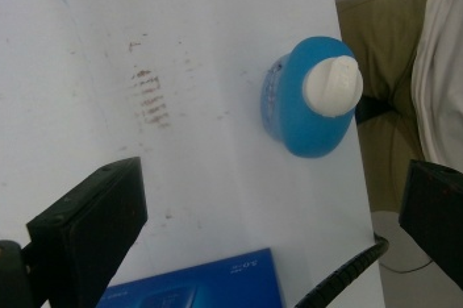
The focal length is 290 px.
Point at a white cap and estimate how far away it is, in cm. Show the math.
Location: (332, 86)
Opposite edges: (304, 97), (360, 78)
Apparent size = √((360 − 304)² + (97 − 78)²) = 59 px
Real size ≈ 3.2 cm
Distance = focal length × real size ÷ apparent size = 290 × 3.2 ÷ 59 = 15.7 cm
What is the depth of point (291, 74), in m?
0.184
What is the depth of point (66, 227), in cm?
5.9
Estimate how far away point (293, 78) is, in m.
0.181
